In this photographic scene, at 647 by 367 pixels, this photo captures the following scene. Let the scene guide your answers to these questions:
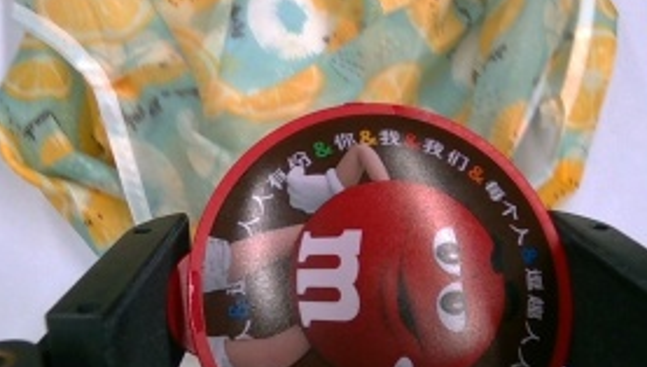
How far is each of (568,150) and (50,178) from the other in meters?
0.221

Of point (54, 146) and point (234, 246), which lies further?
point (54, 146)

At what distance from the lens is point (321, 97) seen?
23.9 cm

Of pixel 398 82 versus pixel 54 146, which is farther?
pixel 398 82

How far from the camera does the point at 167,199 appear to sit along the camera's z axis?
0.187 metres

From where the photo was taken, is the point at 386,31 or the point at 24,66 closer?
the point at 24,66

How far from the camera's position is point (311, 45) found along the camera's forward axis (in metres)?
0.256

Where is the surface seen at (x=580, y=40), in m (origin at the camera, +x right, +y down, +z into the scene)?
(0.123, -0.068, 0.246)

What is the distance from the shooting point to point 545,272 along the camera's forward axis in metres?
0.085

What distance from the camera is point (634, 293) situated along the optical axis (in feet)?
0.231

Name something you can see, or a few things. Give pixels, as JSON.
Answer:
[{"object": "red round tin", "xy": [377, 288]}]

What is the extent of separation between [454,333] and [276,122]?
6.50 inches

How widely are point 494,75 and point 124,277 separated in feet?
0.613

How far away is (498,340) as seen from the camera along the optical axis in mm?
83

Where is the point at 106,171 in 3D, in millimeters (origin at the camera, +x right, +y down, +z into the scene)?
(-79, -4, 184)

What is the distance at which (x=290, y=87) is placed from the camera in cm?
24.2

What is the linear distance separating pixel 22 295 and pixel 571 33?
0.271m

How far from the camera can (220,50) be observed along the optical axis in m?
0.243
